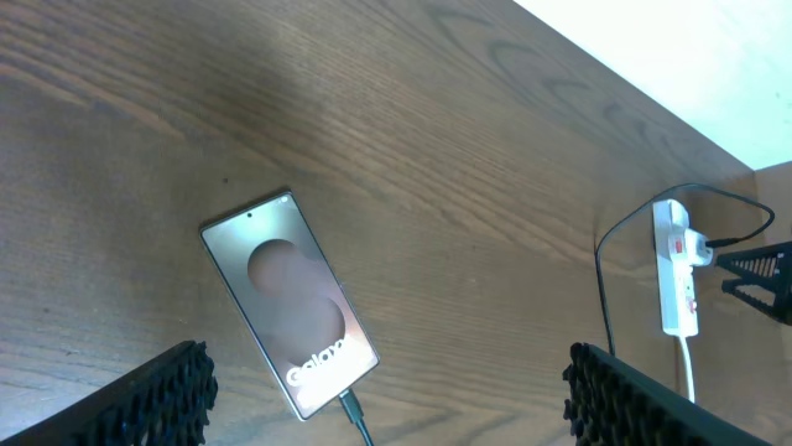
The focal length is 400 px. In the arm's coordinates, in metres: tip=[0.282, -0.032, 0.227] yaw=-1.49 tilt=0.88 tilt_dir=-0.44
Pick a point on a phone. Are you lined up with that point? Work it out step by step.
Phone: at (260, 242)
Where the gripper would land, going straight down: (227, 344)
Offset right in the picture ≈ 0.013 m
Offset up in the picture ≈ 0.075 m
Picture right, in the arm's axes = (cos(yaw), sin(yaw)) = (cos(-1.49), sin(-1.49)) = (0.081, -0.997)
Picture up, in the arm's axes = (-sin(yaw), cos(yaw)) = (0.997, 0.081)
Move = offset right · picture right + offset up · picture up = 0.013 · (0.081, -0.997) + 0.075 · (0.997, 0.081) = (0.076, -0.007) m
New position = tip + move = (0.282, -0.032) + (0.076, -0.007) = (0.358, -0.039) m
Distance to move = √(0.076² + (-0.007)²) = 0.076 m
Lined up (within 0.02 m)? 0.076 ≥ 0.02, so no
